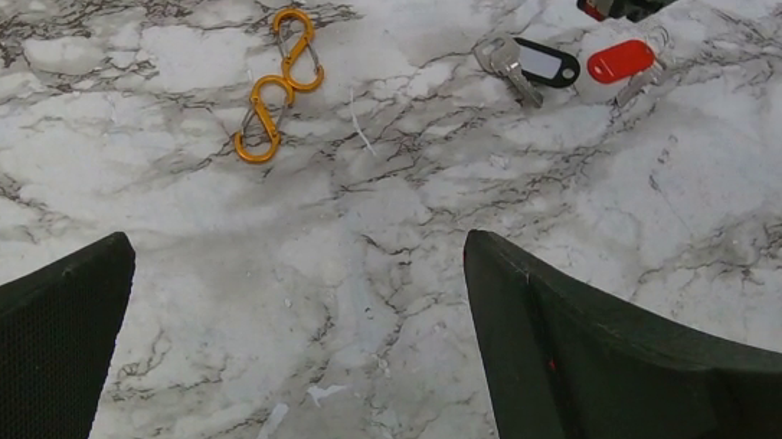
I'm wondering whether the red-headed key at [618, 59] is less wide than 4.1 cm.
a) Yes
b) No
a
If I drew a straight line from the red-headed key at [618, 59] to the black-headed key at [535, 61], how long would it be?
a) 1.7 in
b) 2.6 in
b
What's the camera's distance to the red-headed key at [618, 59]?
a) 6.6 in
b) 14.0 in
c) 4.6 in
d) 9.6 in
b
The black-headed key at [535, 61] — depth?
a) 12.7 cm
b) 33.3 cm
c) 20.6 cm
b
